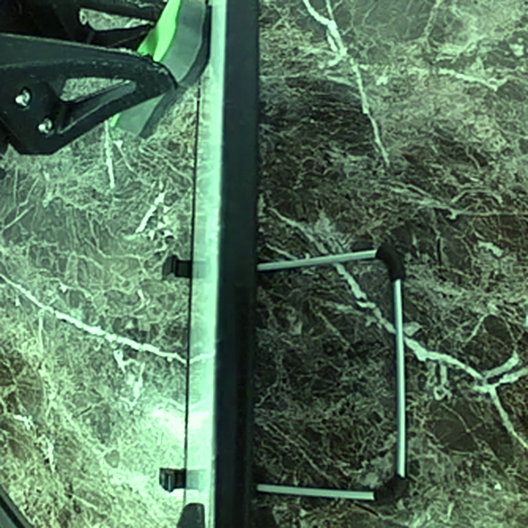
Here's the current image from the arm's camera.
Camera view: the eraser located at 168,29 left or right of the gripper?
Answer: Left.
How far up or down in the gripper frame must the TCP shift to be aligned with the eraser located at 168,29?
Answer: Up: 8cm.
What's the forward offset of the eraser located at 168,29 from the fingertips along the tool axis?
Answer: 16cm.
